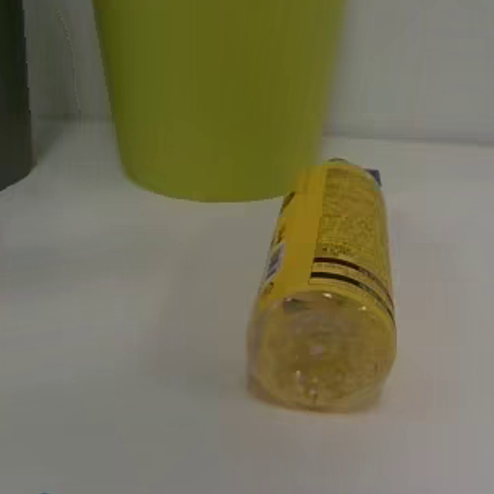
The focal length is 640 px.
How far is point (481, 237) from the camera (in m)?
0.449
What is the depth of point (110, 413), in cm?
27.5
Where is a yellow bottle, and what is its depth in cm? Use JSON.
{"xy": [324, 308], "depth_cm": 25.0}
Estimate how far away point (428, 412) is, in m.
0.291
